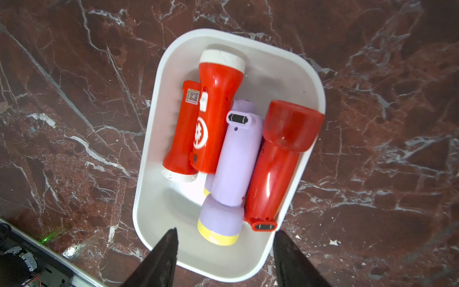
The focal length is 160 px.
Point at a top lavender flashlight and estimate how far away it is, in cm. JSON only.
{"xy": [237, 159], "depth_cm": 15.6}
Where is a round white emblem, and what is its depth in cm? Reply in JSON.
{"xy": [198, 136], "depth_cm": 17.7}
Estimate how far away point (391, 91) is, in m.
0.191
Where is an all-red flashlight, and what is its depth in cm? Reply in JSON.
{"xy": [275, 171], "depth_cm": 14.9}
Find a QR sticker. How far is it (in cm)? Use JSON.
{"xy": [193, 96], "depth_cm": 19.1}
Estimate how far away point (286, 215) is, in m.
0.238
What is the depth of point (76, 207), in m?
0.291
